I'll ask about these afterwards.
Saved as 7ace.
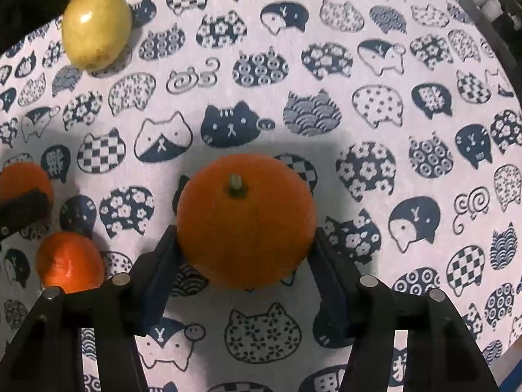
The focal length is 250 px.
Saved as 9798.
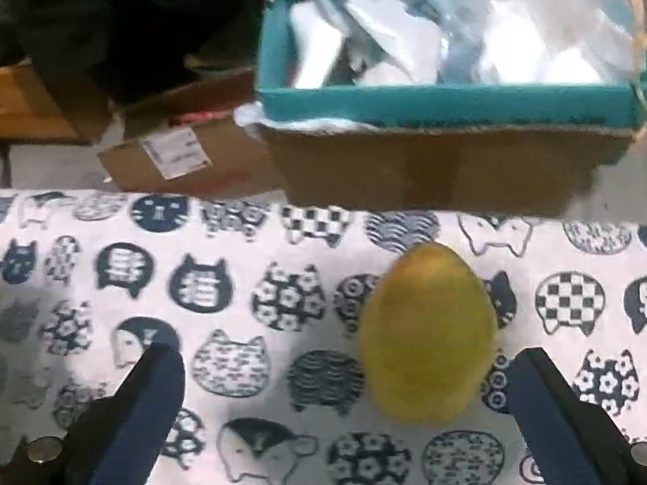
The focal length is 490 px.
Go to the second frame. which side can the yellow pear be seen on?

Right

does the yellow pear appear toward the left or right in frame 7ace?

Left

